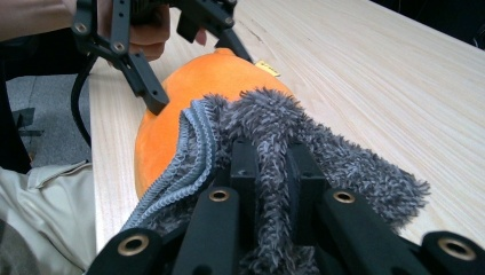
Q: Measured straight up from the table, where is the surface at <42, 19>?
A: ~78 mm
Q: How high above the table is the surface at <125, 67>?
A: ~100 mm
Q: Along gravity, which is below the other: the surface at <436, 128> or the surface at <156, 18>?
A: The surface at <436, 128>
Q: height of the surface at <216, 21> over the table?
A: ~110 mm
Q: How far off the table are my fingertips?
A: ~100 mm
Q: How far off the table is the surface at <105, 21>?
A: ~118 mm
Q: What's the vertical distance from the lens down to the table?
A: ~185 mm
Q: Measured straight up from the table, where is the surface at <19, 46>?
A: ~32 mm
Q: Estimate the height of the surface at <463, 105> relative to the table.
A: ~0 mm
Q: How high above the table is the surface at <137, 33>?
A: ~95 mm
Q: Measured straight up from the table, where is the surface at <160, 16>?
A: ~103 mm
